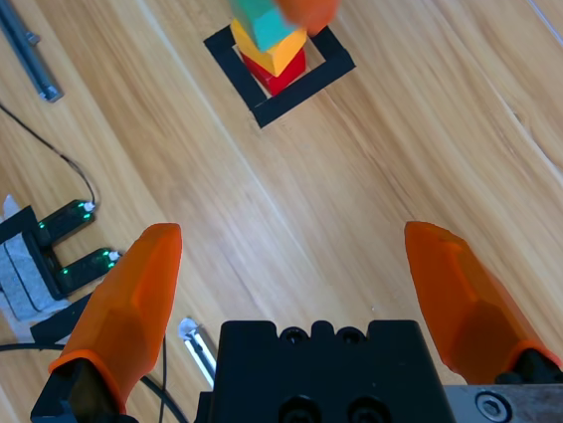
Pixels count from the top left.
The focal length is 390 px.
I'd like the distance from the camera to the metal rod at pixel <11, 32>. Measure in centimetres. 36.9cm
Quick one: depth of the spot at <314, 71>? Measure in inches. 14.0in
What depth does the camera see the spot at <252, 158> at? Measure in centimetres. 35.6cm
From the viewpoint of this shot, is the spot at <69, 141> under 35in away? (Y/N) Y
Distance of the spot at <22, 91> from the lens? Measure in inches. 15.0in
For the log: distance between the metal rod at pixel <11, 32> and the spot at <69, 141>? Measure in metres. 0.118m
